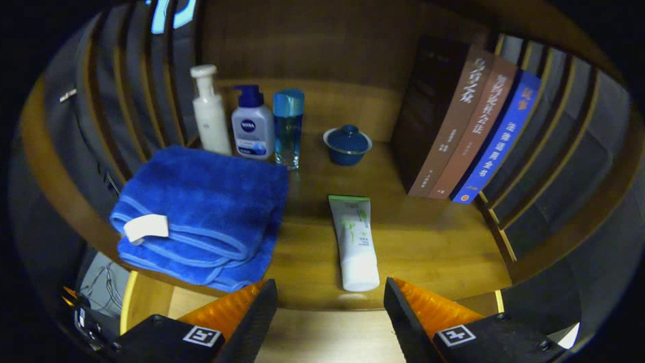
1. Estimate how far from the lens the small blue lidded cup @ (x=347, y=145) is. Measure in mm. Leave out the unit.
323
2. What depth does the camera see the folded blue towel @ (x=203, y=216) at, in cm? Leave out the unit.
18.3
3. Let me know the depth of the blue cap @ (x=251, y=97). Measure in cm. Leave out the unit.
27.6
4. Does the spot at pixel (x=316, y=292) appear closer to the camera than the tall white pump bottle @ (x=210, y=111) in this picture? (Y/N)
Y
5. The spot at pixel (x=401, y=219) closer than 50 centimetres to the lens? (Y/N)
Y
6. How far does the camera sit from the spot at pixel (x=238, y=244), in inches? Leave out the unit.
6.6
